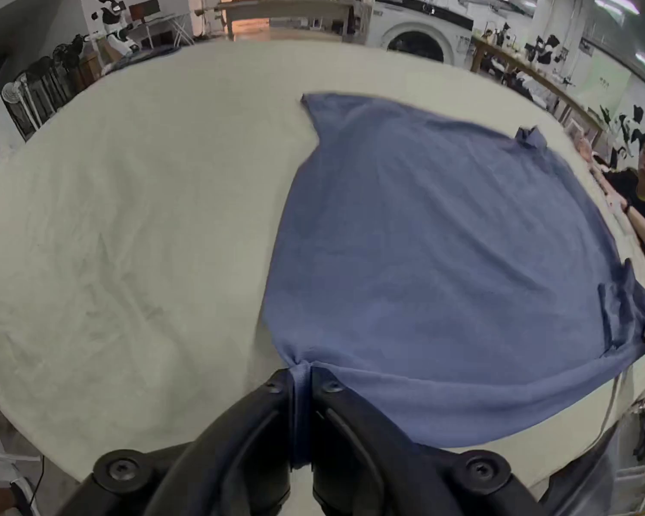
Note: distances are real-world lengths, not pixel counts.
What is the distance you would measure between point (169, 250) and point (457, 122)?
466 mm

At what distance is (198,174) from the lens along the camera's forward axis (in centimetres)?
23.5

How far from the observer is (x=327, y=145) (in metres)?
0.283

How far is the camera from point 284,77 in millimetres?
400

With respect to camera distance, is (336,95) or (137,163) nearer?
(137,163)

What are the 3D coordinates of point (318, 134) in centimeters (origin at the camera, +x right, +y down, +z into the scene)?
(-0.3, -16.0, 29.3)

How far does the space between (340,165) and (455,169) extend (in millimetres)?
166

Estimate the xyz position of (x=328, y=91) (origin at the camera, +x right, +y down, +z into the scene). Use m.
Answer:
(0.017, -0.293, 0.371)

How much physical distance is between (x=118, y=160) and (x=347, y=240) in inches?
12.63

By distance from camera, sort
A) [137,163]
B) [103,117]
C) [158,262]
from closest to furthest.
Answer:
[158,262] → [137,163] → [103,117]

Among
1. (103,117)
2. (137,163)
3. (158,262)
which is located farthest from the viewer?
(103,117)

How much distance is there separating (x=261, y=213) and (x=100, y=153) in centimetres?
30.2

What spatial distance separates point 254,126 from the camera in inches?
11.40

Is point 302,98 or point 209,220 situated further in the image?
point 302,98

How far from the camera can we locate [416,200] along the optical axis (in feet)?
0.865

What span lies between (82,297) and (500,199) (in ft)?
1.695

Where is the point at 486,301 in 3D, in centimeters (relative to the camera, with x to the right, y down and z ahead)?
(16.1, 4.1, 20.6)

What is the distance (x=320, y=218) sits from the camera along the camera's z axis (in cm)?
23.7

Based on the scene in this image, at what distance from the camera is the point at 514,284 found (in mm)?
214

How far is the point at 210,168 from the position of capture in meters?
0.242

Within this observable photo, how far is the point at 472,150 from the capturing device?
1.054 feet

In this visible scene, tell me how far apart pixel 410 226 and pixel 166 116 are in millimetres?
392

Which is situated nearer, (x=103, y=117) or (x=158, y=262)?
(x=158, y=262)
